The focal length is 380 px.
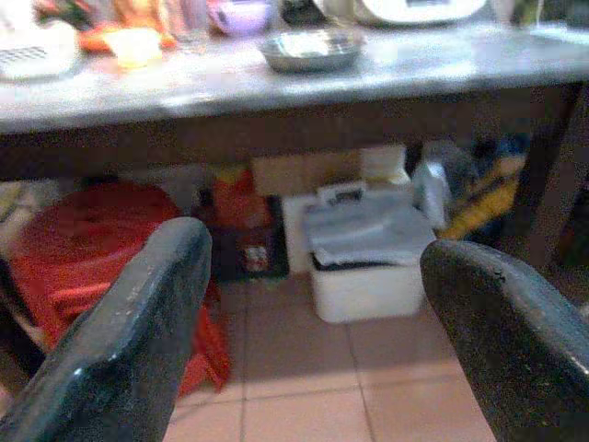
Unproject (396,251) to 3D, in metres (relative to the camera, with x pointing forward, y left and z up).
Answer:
(0.928, -0.245, -0.077)

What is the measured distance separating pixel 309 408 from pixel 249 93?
2.428ft

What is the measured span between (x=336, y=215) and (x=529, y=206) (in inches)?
19.10

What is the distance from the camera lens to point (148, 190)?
2.815 ft

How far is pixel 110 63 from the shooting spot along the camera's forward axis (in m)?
0.69

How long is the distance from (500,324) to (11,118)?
21.52 inches

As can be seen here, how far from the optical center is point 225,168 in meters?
1.07

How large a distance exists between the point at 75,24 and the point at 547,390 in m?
1.05

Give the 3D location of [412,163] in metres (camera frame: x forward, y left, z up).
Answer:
(1.215, -0.376, 0.187)

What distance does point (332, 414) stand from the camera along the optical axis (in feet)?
2.83

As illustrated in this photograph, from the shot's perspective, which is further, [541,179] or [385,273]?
[385,273]

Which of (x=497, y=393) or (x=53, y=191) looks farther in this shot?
(x=53, y=191)

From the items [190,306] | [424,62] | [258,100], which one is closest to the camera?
[190,306]

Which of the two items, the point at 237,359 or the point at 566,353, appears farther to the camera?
the point at 237,359

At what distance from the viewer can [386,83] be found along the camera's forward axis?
0.45 m

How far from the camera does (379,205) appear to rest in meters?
1.04

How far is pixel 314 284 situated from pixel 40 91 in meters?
0.73

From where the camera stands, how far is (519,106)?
471 millimetres

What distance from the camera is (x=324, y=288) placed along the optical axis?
99.8cm

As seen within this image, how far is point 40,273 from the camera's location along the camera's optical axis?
2.121 ft

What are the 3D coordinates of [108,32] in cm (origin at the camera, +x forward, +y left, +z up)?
(80.4, 41.4, 41.0)

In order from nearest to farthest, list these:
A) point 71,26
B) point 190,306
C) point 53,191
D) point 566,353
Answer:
point 566,353 < point 190,306 < point 71,26 < point 53,191

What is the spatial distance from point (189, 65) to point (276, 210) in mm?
590
